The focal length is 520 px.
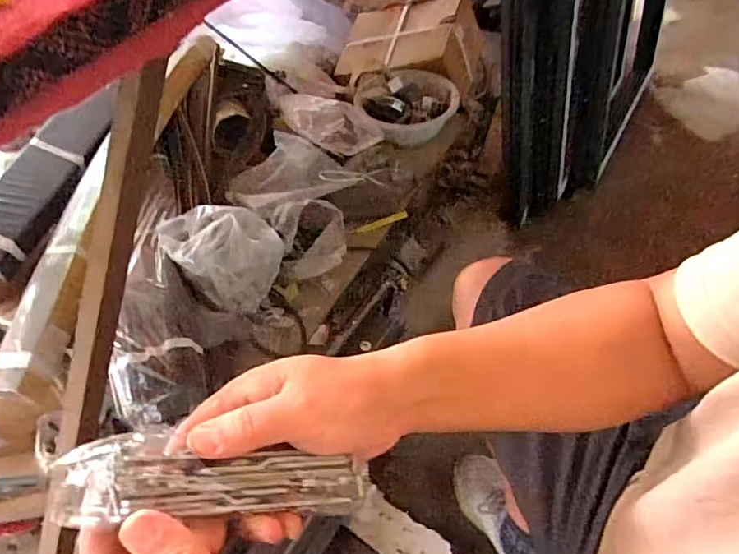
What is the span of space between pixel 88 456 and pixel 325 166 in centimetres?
90.5

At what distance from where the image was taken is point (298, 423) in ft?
0.953

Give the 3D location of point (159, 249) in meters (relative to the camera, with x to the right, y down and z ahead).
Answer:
(-0.364, -0.046, 0.882)

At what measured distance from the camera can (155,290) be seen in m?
0.830

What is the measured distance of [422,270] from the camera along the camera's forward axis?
128.7 cm

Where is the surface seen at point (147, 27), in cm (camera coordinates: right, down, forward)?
(-18.9, -21.1, 44.2)

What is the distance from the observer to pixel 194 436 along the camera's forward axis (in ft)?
0.927

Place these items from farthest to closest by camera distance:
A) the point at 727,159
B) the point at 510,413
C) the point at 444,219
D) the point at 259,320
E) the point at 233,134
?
the point at 727,159, the point at 444,219, the point at 233,134, the point at 259,320, the point at 510,413

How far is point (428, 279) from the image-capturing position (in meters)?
1.287

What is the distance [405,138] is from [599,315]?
3.000 ft

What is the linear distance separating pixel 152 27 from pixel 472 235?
106.2 cm

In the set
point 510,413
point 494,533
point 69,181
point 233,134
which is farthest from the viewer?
point 233,134

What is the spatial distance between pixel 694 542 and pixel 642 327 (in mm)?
151

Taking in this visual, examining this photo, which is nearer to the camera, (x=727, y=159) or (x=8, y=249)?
(x=8, y=249)

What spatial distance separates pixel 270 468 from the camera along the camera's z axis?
301mm

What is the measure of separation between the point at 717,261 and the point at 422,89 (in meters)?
1.076

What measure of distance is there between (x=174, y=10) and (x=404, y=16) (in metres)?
1.161

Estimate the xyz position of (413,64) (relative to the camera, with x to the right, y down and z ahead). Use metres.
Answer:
(0.107, -0.539, 1.355)

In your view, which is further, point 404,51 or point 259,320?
point 404,51

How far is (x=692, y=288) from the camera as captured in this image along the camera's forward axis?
0.380m

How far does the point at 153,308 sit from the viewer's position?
832mm

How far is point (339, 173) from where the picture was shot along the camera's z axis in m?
1.097

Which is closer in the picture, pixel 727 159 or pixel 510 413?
pixel 510 413
